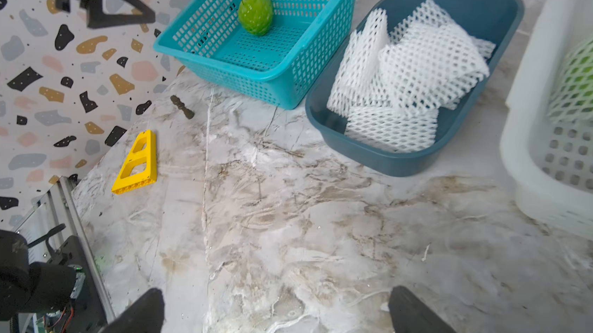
1. How far forward along the approach axis does the dark blue bin at [486, 9] sit relative to the gripper's fingertips, in inches?
About 10.6 inches
2. Which way should I jog the tool to line it up with the dark blue bin at [486, 9], left or right?
Right
3. Up or down, going by the wrist camera, to point the end effector at the dark blue bin at [486, 9]?
Up
